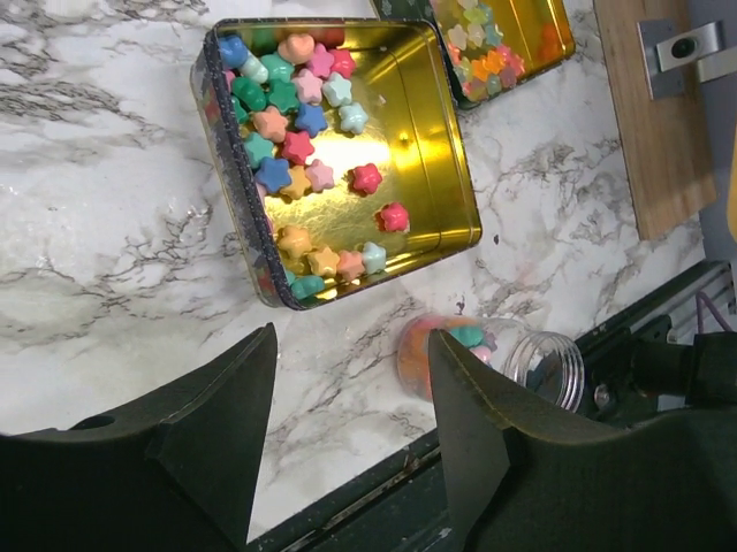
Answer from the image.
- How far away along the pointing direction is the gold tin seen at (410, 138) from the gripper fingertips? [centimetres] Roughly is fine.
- About 24 centimetres along the axis.
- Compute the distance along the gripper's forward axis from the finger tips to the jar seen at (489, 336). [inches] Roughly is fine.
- That'd be 4 inches.
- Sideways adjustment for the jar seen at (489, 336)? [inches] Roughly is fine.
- Should be 3 inches to the right.
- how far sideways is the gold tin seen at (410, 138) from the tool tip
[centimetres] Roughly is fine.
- Probably 4 centimetres to the right.
